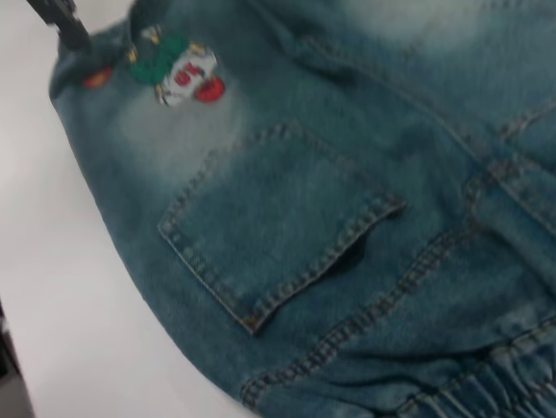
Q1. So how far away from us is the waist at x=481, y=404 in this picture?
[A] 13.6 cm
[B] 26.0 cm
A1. B

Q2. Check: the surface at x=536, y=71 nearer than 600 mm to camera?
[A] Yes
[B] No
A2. A

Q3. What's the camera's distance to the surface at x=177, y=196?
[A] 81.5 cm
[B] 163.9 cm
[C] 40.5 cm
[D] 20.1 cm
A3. C

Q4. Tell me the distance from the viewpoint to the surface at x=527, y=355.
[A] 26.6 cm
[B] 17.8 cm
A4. A

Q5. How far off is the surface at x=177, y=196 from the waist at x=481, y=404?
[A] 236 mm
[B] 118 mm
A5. A

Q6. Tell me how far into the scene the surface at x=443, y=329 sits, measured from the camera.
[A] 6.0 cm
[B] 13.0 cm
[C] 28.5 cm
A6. C

